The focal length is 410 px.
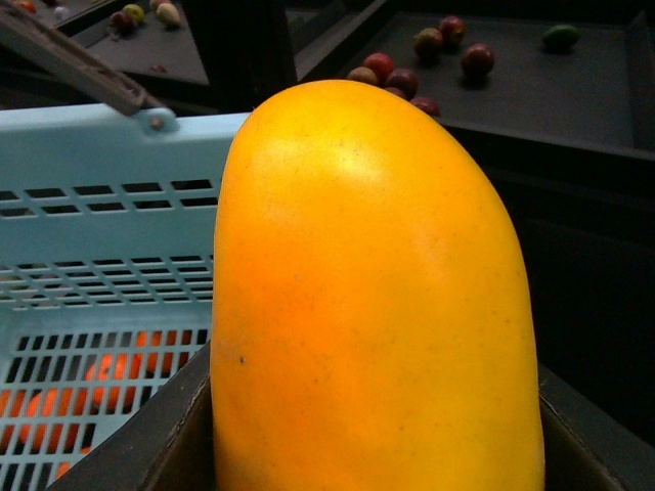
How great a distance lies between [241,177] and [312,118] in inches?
0.64

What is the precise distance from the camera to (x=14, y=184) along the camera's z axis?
0.23 meters

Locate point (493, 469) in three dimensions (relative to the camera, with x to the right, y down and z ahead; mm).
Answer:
(25, 33, 62)

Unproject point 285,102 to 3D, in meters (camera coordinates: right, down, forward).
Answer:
(-0.008, -0.028, 0.076)

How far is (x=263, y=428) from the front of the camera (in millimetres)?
63

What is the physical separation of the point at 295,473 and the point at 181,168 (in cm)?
19.8

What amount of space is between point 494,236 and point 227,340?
0.05 metres

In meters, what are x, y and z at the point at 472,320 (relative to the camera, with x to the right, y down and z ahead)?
(0.022, 0.011, 0.063)

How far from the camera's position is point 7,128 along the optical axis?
0.688ft

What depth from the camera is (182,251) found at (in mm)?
284

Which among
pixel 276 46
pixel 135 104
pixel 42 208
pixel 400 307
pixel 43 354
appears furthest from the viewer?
pixel 276 46

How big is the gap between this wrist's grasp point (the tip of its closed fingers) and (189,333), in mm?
294

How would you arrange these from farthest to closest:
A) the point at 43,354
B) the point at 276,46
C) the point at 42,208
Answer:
the point at 276,46, the point at 43,354, the point at 42,208

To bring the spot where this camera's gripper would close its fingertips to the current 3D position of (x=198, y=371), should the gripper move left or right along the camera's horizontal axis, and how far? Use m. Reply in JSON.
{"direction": "left", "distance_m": 0.033}

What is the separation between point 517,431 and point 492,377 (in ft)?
0.04

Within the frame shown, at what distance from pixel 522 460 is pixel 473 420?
0.01 meters

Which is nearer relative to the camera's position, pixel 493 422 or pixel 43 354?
pixel 493 422

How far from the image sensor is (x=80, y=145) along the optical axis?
0.22 m

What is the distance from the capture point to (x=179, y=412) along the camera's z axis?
68 millimetres

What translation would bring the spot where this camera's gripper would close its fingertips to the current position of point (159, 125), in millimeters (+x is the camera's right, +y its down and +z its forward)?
(-95, -87, 109)

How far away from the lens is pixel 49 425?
327mm

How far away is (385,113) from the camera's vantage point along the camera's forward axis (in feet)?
0.24

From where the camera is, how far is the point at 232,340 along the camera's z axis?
0.221 ft

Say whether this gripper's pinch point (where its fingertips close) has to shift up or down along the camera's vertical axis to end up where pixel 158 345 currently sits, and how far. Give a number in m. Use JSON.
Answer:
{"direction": "down", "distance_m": 0.061}

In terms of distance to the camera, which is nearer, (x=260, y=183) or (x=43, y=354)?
(x=260, y=183)

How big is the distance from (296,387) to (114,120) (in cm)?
19.9

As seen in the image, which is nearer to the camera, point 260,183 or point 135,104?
point 260,183
